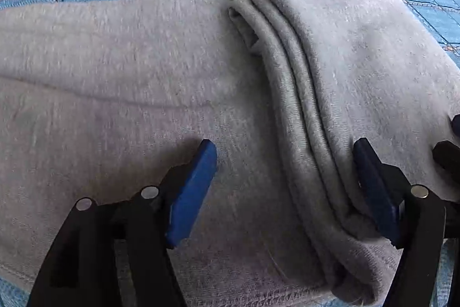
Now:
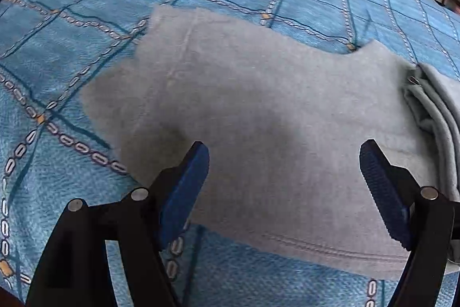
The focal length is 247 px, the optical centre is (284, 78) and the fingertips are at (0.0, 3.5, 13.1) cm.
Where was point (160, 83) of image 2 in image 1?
out of view
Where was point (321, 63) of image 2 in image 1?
[100, 15]
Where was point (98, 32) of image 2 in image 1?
out of view
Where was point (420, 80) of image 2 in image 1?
out of view
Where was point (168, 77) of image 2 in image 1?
out of view
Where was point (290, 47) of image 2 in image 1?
[62, 13]
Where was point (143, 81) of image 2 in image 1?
out of view
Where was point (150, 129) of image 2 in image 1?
out of view
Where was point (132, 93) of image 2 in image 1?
out of view
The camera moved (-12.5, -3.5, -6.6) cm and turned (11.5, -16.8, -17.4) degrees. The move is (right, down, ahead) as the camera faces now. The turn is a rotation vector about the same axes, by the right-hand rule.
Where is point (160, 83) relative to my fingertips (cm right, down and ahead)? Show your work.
In image 1: out of view, so can't triangulate
Depth by eye ~ 16.4 cm
Right of the camera ~ -9.0 cm
Down from the camera ~ 0.3 cm
Offset = (right, down, depth) - fingertips = (-9.0, 0.3, 16.4) - (0.0, 3.5, 13.1) = (-9.0, -3.2, 3.3) cm
Between the fingers? no
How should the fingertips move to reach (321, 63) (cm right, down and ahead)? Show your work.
In image 1: (100, 15)
Lens distortion: too large to triangulate
Depth by eye ~ 27.3 cm
Right of the camera = (x - centre x) * depth / focal length = (321 - 284) * 27.3 / 247 = 4.1 cm
Down from the camera = (y - centre y) * depth / focal length = (63 - 78) * 27.3 / 247 = -1.7 cm
Offset = (right, down, depth) - fingertips = (4.1, -1.7, 27.3) - (0.0, 3.5, 13.1) = (4.1, -5.2, 14.2) cm
Between the fingers? no
